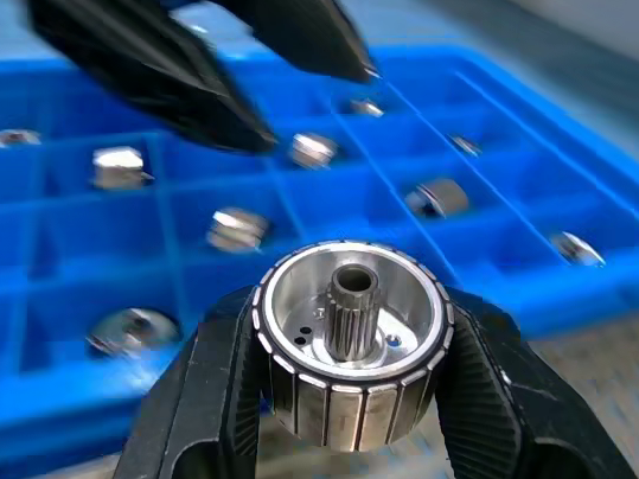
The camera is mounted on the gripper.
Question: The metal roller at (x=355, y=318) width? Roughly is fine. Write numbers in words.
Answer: thirty-one millimetres

